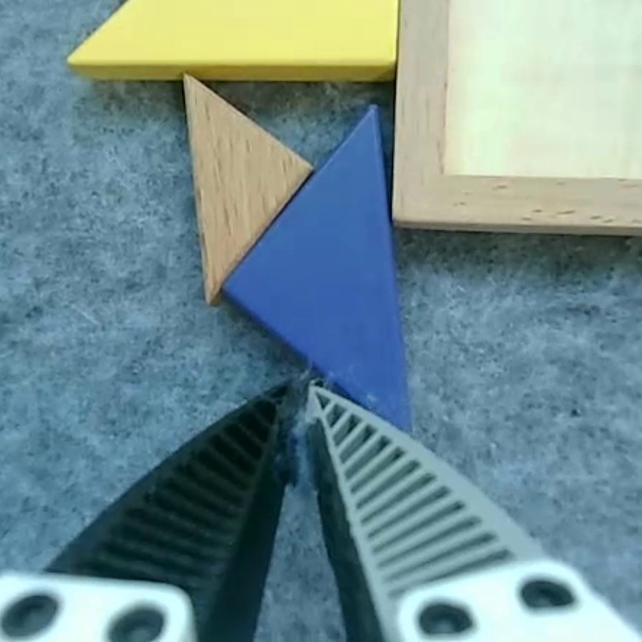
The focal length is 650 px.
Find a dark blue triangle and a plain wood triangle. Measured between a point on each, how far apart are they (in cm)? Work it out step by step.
Dark blue triangle: at (327, 275), depth: about 12.7 cm
Plain wood triangle: at (240, 178), depth: about 13.0 cm
Offset in the image plane: about 2.6 cm
Depth offset = 13.0 - 12.7 = 0.3 cm
Distance = sqrt(offset in the image plane^2 + depth offset^2) = sqrt(2.6^2 + 0.3^2) = 2.6 cm
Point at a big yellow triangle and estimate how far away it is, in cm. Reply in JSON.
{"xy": [268, 15], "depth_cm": 13.2}
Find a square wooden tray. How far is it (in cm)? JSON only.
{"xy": [571, 203], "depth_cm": 12.3}
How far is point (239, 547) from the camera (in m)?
0.089
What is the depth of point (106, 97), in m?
0.142
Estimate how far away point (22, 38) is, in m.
0.145
